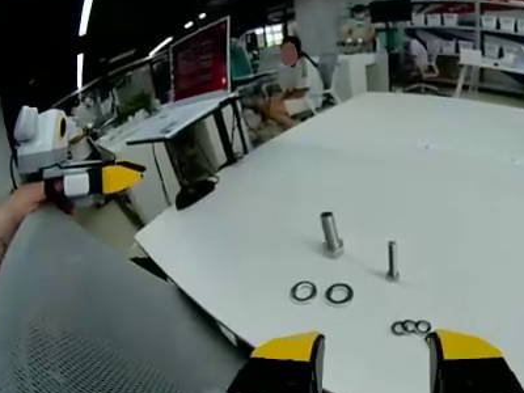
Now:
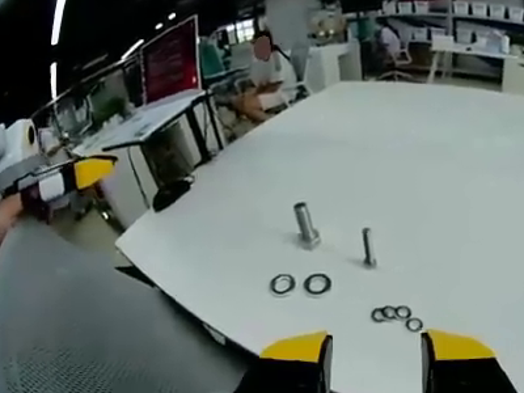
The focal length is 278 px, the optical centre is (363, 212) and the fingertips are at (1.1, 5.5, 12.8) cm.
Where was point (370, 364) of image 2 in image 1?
[386, 378]
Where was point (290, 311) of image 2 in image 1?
[309, 318]
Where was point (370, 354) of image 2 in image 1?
[387, 368]
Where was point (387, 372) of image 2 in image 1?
[402, 386]
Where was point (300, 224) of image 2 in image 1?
[325, 233]
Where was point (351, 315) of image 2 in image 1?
[371, 326]
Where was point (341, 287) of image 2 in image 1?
[362, 298]
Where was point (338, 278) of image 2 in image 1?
[360, 289]
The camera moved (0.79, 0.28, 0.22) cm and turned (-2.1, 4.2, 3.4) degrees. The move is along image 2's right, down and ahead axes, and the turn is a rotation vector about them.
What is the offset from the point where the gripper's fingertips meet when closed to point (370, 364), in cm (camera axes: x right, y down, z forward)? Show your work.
Same point in image 1: (386, 378)
Lens distortion: too large to triangulate
Estimated depth ≈ 25.3 cm
Right of the camera ≈ 0.6 cm
Down from the camera ≈ 15.6 cm
Offset = (right, down, depth) - fingertips = (0.6, 15.6, 25.3) - (1.1, 5.5, 12.8) = (-0.5, 10.1, 12.5) cm
If I closed now, would that point be between the fingertips? no
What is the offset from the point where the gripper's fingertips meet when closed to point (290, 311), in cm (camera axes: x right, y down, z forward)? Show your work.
Same point in image 1: (309, 318)
Lens distortion: small
Without the rotation = (309, 318) rotated by (2.1, -4.2, -3.4) degrees = (295, 312)
Shift in x = 295 - 290 = 5 px, too small to triangulate
Estimated depth ≈ 31.2 cm
Right of the camera ≈ -8.9 cm
Down from the camera ≈ 12.0 cm
Offset = (right, down, depth) - fingertips = (-8.9, 12.0, 31.2) - (1.1, 5.5, 12.8) = (-10.0, 6.5, 18.4) cm
If I closed now, would that point be between the fingertips? no
